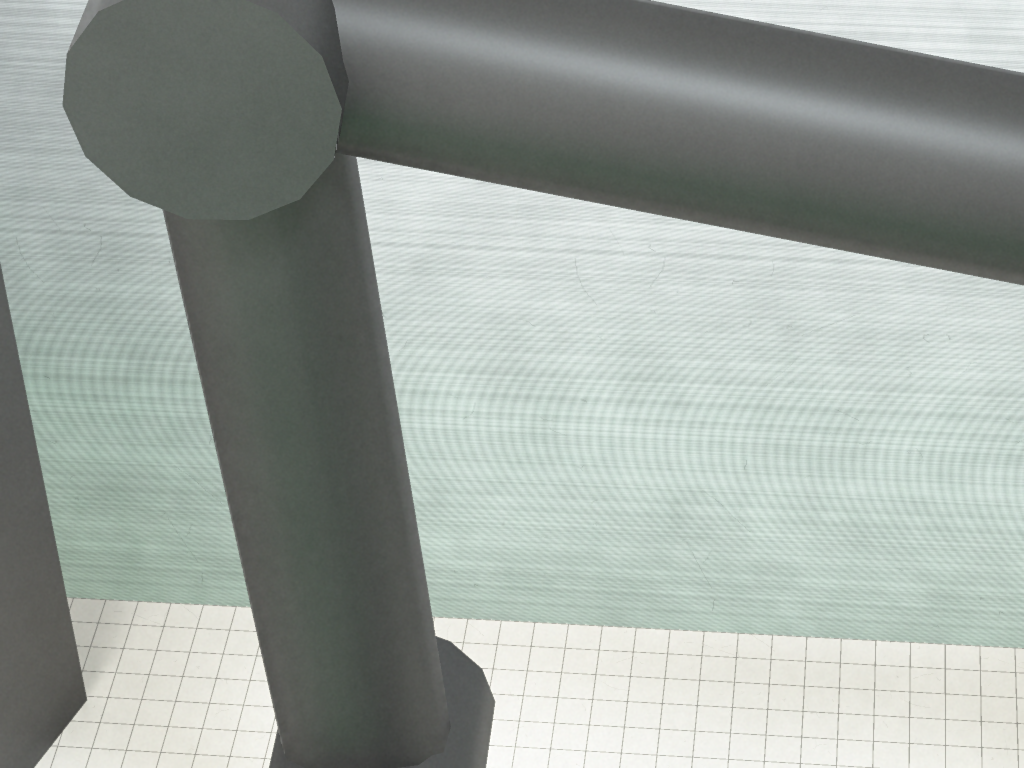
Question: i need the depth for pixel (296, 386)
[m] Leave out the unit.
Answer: 1.14

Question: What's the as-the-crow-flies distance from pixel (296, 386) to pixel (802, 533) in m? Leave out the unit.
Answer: 0.79

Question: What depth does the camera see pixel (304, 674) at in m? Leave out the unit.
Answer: 1.25

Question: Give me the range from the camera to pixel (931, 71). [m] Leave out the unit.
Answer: 1.06

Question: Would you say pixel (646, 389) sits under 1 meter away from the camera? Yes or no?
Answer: no

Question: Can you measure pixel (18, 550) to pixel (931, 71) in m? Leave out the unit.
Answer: 0.69

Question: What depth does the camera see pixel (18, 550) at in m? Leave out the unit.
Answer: 1.54

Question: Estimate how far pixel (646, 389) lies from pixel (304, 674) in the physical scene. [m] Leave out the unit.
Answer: 0.60

